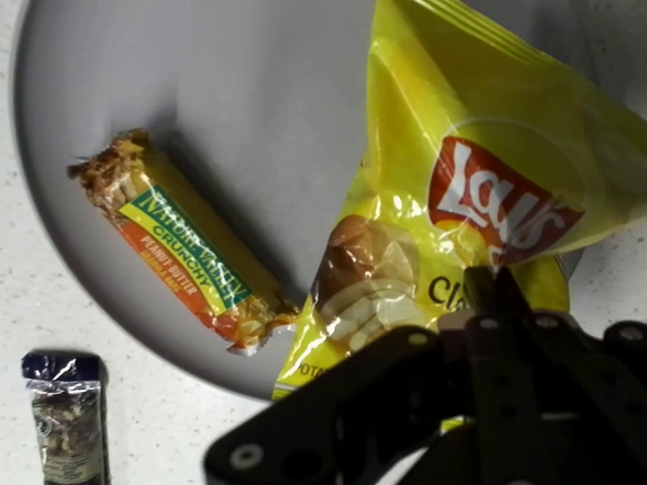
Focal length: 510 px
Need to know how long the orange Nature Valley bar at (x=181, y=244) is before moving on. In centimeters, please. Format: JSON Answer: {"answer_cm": 11.7}
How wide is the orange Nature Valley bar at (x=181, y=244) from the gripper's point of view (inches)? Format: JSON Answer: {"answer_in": 1.6}
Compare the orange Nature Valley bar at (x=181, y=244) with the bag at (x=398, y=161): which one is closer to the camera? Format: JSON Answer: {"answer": "bag"}
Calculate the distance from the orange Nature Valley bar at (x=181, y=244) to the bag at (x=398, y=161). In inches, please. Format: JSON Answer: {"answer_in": 5.0}
